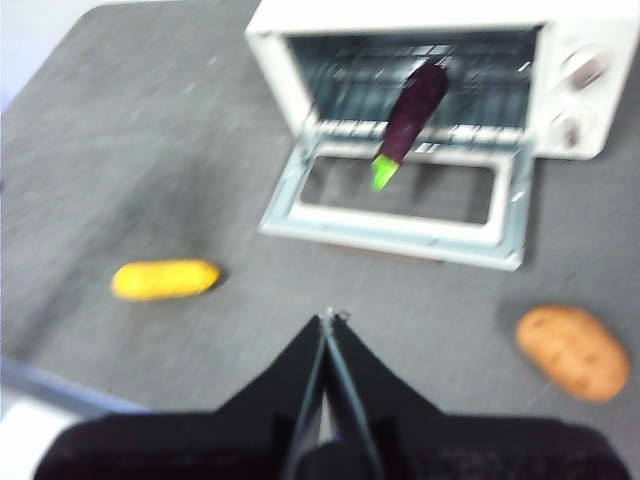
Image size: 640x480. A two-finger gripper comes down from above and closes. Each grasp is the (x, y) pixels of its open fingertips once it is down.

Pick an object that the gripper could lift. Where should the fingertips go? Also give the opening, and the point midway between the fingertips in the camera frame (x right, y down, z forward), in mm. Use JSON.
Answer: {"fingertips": [[165, 315], [175, 256]], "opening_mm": 81, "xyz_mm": [-198, 58, 567]}

